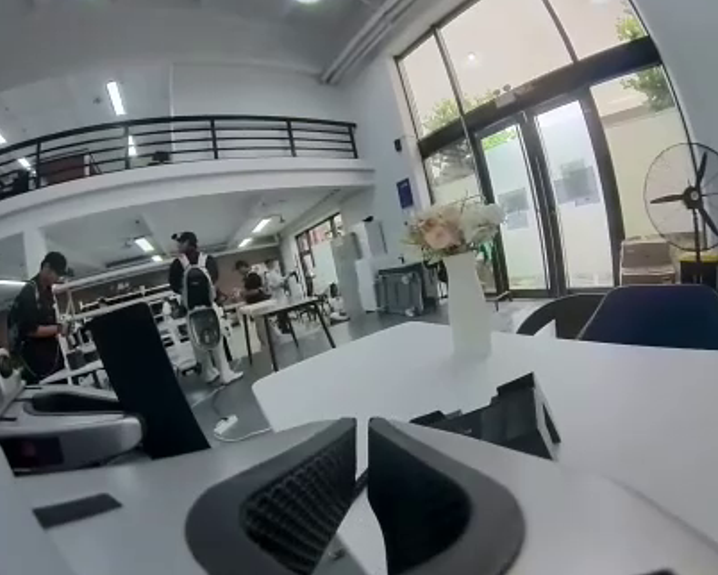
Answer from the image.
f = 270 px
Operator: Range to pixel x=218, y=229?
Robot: 18.4 feet
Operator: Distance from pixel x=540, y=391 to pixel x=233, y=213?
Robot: 18.9 feet
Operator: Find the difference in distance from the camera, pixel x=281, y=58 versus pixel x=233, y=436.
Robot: 8.1 feet
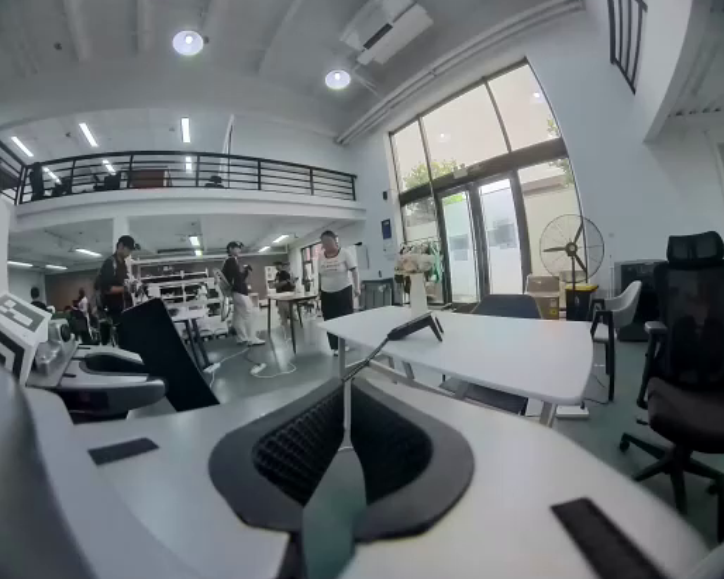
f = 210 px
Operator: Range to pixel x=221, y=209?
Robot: 11.3 feet
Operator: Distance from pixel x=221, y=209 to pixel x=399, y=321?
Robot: 13.4 feet
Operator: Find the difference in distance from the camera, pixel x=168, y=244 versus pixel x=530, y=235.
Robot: 6.1 feet
